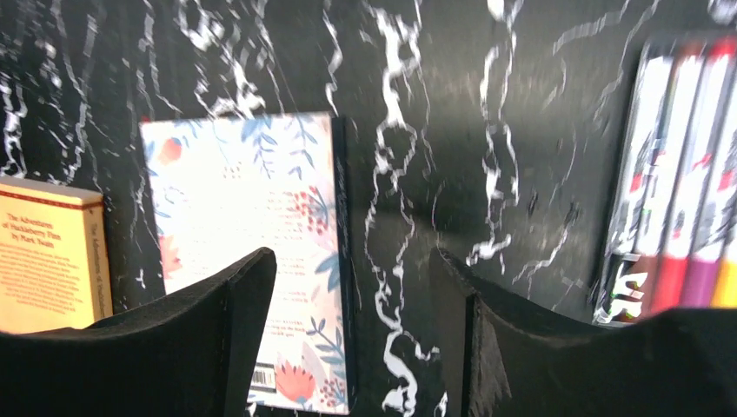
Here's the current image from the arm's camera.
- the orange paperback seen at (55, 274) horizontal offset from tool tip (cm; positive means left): 24.5
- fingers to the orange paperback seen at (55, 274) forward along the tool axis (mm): 76
